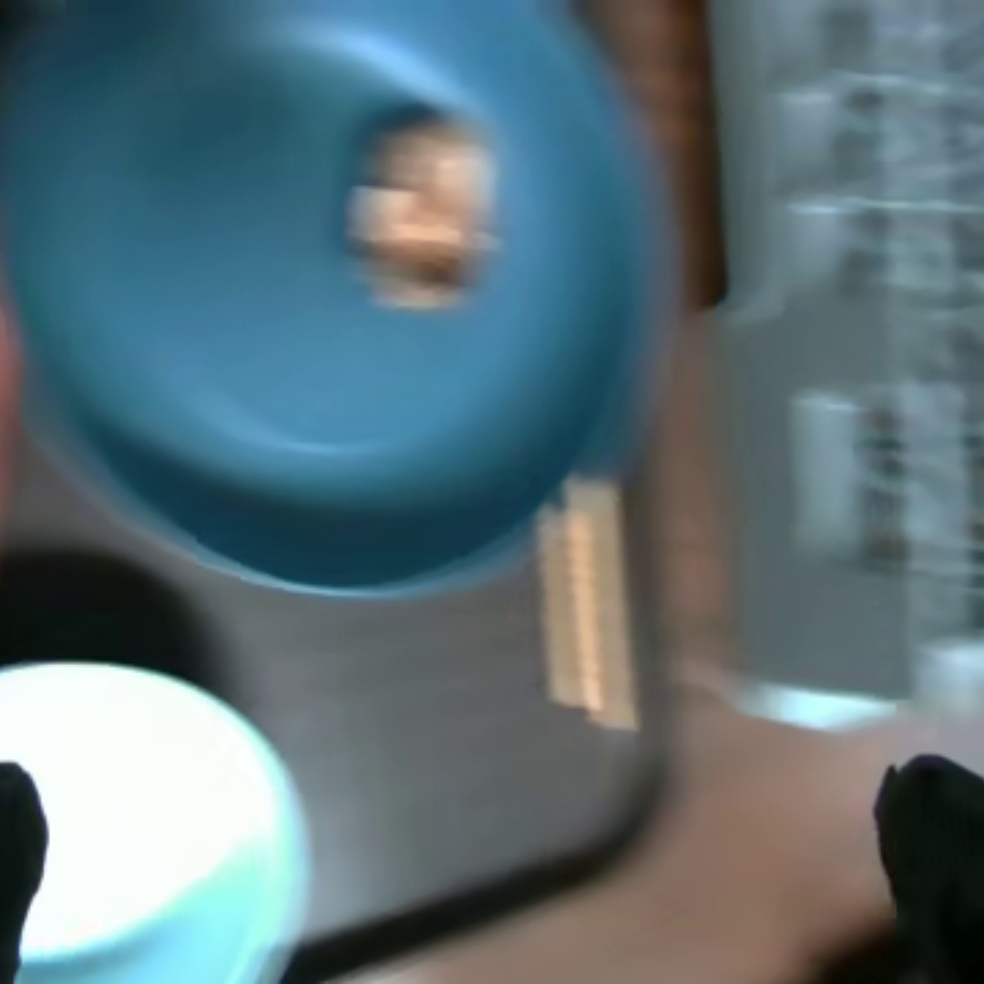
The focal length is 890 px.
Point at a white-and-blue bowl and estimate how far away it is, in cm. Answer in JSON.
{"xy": [154, 815], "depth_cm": 27.0}
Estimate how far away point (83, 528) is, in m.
0.27
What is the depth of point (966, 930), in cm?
8.2
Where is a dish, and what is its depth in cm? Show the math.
Pixel: (310, 332)
Edges: (15, 297), (646, 297)
Apparent size = 646 - 15 = 631 px
True size ≈ 19.4 cm
Distance = focal length · true size / apparent size = 890 · 19.4 / 631 = 27.4 cm
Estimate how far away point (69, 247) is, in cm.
24.8
